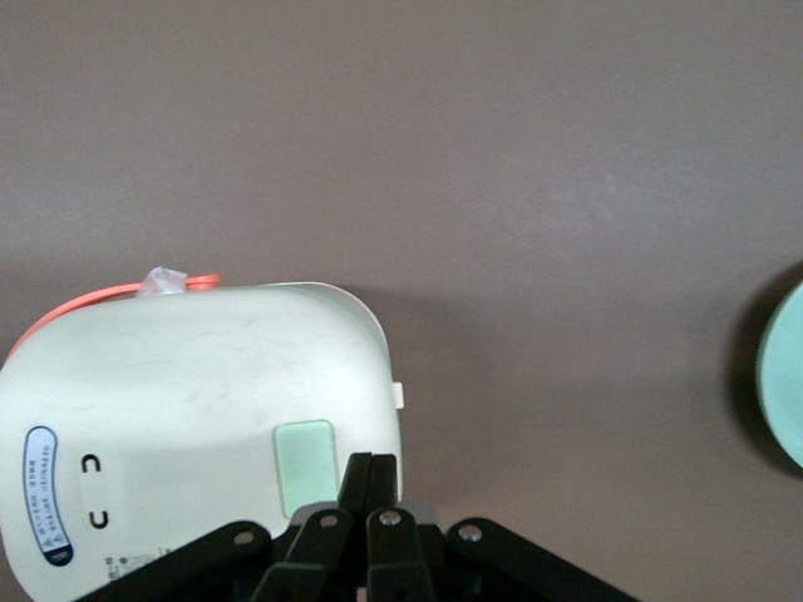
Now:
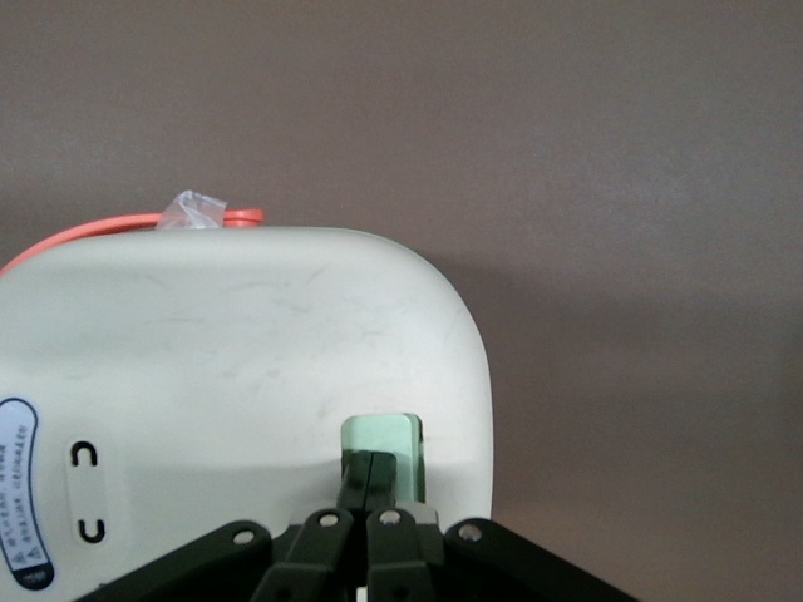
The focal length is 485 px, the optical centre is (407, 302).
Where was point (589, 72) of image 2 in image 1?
[496, 128]
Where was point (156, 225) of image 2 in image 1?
[136, 292]
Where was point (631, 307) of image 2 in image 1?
[551, 322]
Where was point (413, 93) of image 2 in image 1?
[351, 157]
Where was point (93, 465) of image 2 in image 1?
[98, 471]
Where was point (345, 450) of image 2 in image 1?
[276, 449]
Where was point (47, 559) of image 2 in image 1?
[68, 543]
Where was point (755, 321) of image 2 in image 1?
[660, 326]
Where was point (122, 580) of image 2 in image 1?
on the gripper
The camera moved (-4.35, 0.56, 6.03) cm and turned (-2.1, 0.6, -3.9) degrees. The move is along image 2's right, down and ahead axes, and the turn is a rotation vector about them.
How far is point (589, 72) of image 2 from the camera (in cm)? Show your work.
Match in image 1: (496, 128)
Lens distortion: small
Without the rotation = (496, 128) rotated by (2.1, -0.6, 3.9) degrees = (504, 114)
Disparity in x = 504 - 589 = -85 px
Pixels from centre = 504 - 407 = 97 px
Depth = (focal length * move right - pixels from centre * move ahead) / disparity = (485 * (-4.35) - 97 * 6.03) / (-85) = (-2109.75 - 584.91) / (-85) = -2694.66 / (-85) = 31.7 cm
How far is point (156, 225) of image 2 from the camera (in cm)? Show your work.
Match in image 1: (136, 292)
Lens distortion: small
Without the rotation = (136, 292) rotated by (2.1, -0.6, 3.9) degrees = (131, 255)
Disparity in y = 255 - 225 = 30 px
Pixels from centre = 255 - 302 = -47 px
Depth = (focal length * move down - pixels from centre * move ahead) / disparity = (485 * 0.56 - (-47) * 6.03) / 30 = (271.6 - (-283.41)) / 30 = 555.01 / 30 = 18.5 cm
